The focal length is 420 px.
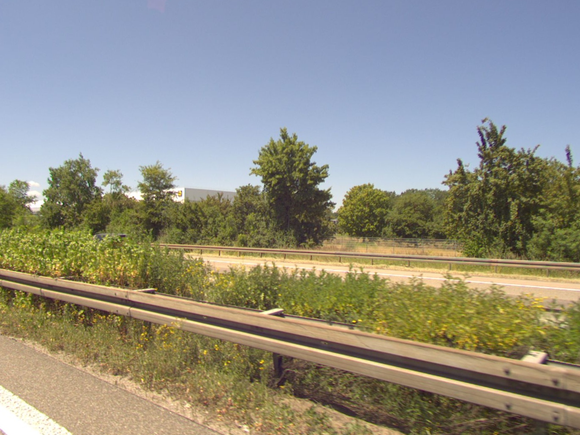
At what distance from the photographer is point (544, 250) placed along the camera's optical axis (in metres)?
21.9

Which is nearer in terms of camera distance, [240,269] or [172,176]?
[240,269]

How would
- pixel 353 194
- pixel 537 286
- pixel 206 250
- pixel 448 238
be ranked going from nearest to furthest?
1. pixel 537 286
2. pixel 206 250
3. pixel 448 238
4. pixel 353 194

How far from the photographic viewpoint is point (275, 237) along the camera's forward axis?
31.4 meters

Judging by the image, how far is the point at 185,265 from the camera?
6.02 metres

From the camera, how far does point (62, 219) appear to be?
2194 inches

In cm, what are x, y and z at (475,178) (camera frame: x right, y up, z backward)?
(1037, 214, -2507)

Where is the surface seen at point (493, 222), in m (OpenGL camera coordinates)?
(10.59, -0.28, -23.47)

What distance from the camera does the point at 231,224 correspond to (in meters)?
34.3

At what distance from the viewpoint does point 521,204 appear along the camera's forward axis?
882 inches

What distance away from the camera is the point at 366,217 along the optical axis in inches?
2498

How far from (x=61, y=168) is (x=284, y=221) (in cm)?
4221

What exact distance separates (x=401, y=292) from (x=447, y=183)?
45.8 ft

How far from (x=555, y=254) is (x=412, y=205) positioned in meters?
41.8

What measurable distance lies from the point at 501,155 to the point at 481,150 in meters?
1.21

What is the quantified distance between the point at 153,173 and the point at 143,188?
1981mm

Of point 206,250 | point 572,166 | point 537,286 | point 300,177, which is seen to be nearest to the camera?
point 537,286

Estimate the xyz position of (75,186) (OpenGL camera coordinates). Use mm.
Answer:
(-27040, 3823, -50674)

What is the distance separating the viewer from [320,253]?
2550cm

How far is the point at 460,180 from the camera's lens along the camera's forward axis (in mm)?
24828

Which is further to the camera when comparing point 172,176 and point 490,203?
point 172,176

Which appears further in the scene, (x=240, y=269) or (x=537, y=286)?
(x=537, y=286)

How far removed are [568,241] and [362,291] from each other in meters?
14.0
